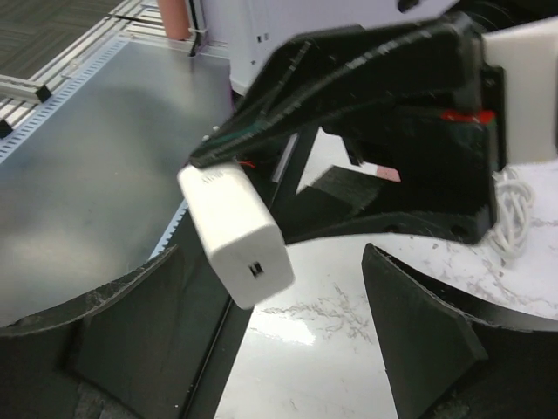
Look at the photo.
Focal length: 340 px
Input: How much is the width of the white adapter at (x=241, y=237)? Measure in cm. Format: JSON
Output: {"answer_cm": 3}
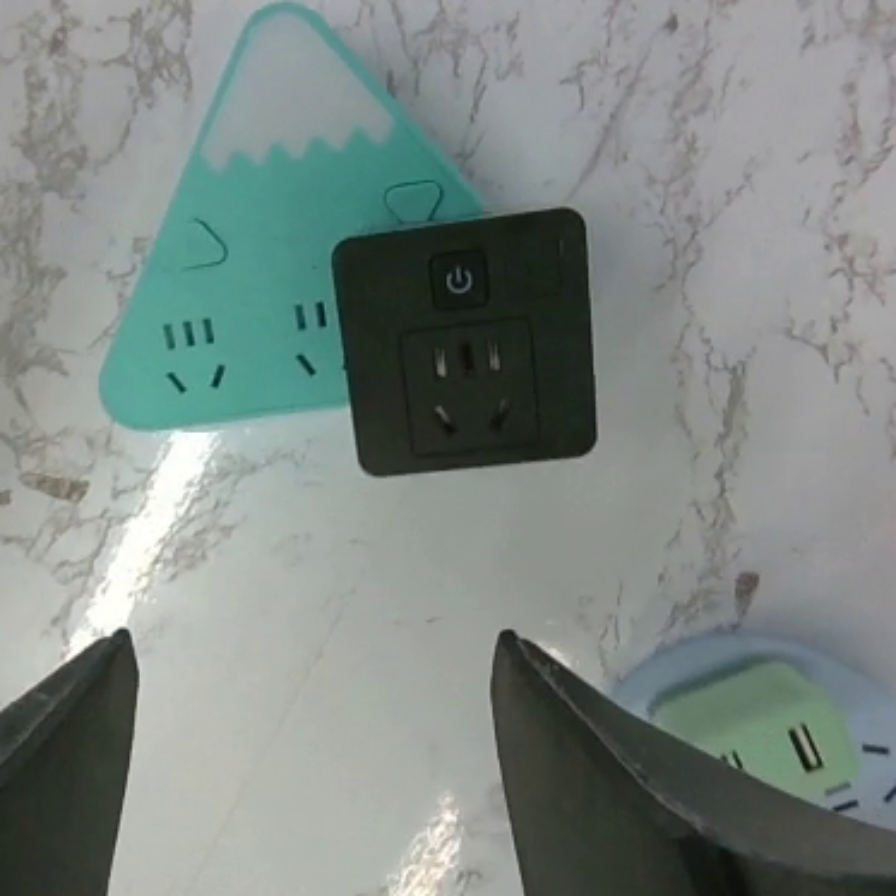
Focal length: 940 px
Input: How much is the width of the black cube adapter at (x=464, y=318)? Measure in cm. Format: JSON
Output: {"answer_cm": 6}
